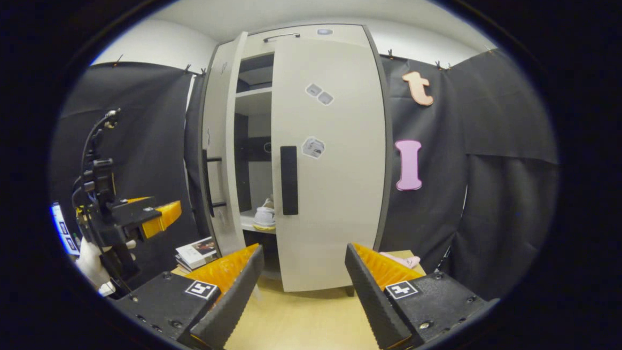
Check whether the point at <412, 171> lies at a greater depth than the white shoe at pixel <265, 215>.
Yes.
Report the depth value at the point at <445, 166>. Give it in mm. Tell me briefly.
Seen from the camera, the point at <445, 166> lies at a depth of 833 mm.
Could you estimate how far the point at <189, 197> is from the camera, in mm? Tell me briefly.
The distance from the camera to the point at <189, 197> is 971 mm.
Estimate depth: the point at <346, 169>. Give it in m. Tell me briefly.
In camera coordinates, the point at <346, 169> has a depth of 0.363 m.
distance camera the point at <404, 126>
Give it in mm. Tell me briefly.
The distance from the camera to the point at <404, 126> is 879 mm.
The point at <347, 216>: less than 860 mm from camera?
Yes.
